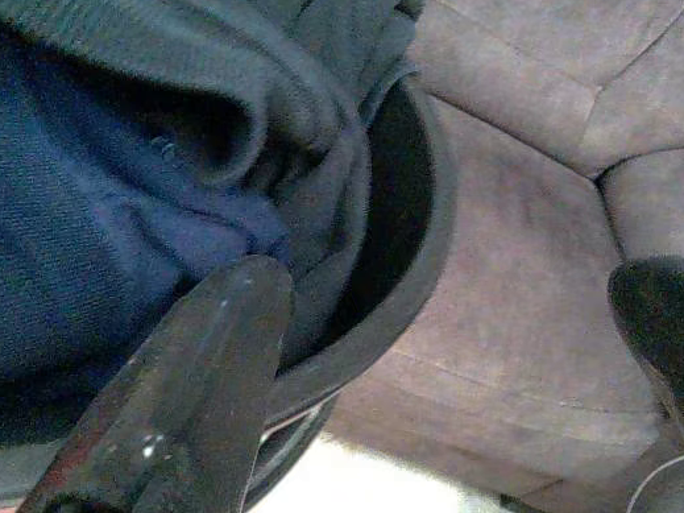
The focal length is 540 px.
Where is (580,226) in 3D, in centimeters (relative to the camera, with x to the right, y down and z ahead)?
(36.4, -4.6, 79.7)

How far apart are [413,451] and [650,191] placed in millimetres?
540

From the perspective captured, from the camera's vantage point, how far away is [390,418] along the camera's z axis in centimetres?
62.4

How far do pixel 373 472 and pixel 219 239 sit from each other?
739 millimetres

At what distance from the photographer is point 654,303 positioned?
0.086 metres

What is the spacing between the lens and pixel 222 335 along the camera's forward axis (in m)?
0.070

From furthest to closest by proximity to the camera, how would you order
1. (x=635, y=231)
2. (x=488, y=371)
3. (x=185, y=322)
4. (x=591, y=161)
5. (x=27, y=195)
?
(x=591, y=161) → (x=635, y=231) → (x=488, y=371) → (x=27, y=195) → (x=185, y=322)

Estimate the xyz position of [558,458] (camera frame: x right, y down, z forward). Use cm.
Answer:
(26.1, 24.4, 62.7)

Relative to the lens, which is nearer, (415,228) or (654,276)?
(654,276)

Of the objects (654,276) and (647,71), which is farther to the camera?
(647,71)

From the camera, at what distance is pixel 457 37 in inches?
31.77

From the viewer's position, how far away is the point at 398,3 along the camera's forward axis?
24.9 centimetres

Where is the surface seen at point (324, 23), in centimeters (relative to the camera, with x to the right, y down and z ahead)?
(-0.7, -9.8, 22.7)

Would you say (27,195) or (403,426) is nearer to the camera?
(27,195)

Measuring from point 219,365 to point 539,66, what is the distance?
34.18 inches

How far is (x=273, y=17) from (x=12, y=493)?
19.8cm

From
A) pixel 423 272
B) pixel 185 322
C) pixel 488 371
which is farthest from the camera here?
pixel 488 371

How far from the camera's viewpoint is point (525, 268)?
0.675 meters

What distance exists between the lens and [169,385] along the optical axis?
62 mm

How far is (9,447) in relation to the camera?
3.56 inches

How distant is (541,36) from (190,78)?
32.25 inches

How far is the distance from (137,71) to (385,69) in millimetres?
151

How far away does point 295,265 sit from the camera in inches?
7.46
